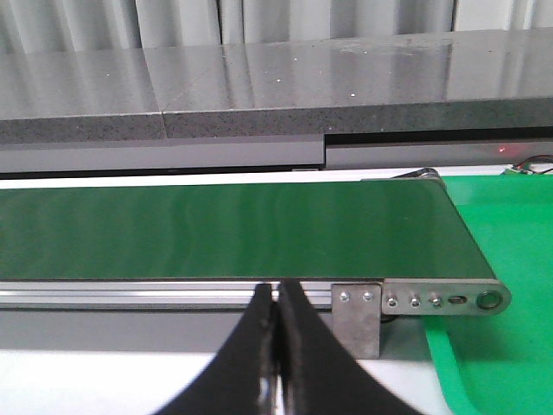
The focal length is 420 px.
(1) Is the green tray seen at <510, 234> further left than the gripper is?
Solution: nope
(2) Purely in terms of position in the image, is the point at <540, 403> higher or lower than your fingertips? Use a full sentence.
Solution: In the image, the point at <540, 403> appears lower than the fingertips.
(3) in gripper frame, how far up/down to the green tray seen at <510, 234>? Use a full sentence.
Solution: The TCP, moving up or down in gripper coordinates to center on the green tray seen at <510, 234>, needs to go 11.8 centimetres down.
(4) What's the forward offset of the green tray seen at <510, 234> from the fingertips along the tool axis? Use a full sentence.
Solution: Along the gripper's pointing direction, the green tray seen at <510, 234> lies ahead of the fingertips by 30.0 centimetres.
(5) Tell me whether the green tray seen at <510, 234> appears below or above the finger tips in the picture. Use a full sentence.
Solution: In the picture, the green tray seen at <510, 234> is above the finger tips.
